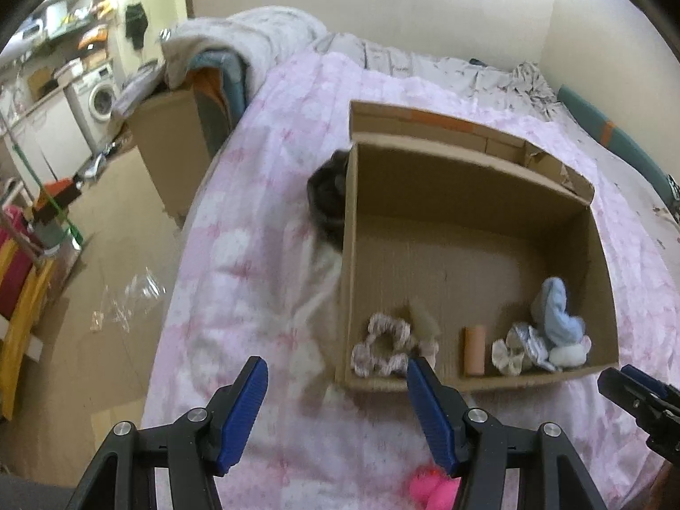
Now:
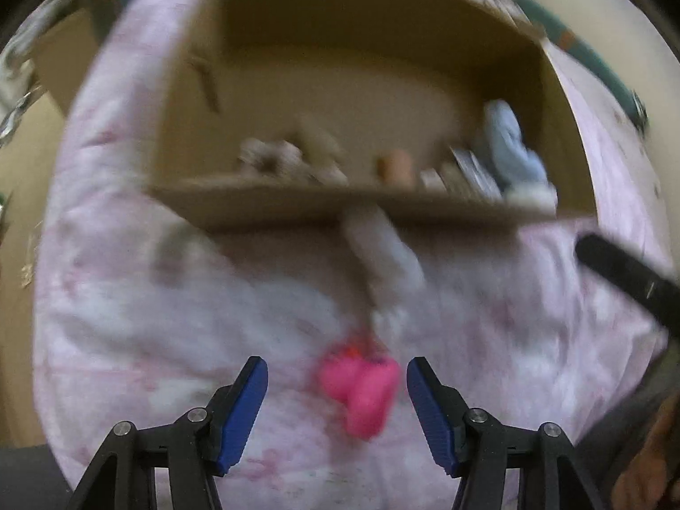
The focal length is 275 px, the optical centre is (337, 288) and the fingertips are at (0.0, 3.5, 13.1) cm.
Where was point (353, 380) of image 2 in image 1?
[432, 489]
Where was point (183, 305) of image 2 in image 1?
[319, 432]
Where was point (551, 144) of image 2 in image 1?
[590, 298]
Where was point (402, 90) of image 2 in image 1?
[483, 265]
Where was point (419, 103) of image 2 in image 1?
[494, 277]
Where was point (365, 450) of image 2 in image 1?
out of view
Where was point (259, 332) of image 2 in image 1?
[372, 455]
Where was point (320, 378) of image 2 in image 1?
[409, 486]
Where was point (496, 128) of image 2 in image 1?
[548, 304]
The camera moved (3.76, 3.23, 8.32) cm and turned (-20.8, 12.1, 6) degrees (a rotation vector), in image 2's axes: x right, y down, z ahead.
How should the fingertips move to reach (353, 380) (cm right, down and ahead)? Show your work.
Match in image 1: (432, 489)
Lens distortion: too large to triangulate
Estimated depth ~ 13.1 cm
Right of the camera ~ 0.8 cm
Down from the camera ~ 4.6 cm
From the fingertips = (right, down, depth) - fingertips = (0.8, 4.6, 13.1) - (0.0, 3.5, 13.1) = (0.8, 1.1, 0.0) cm
Between the fingers? maybe
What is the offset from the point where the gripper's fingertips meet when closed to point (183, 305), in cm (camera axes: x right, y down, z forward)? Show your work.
Match in image 1: (319, 432)
Lens distortion: too large to triangulate
Estimated depth ~ 14.0 cm
Right of the camera ~ -8.8 cm
Down from the camera ~ 1.0 cm
From the fingertips = (right, down, depth) - fingertips = (-8.8, 1.0, 14.0) - (0.0, 3.5, 13.1) = (-8.8, -2.5, 0.9) cm
Between the fingers? no
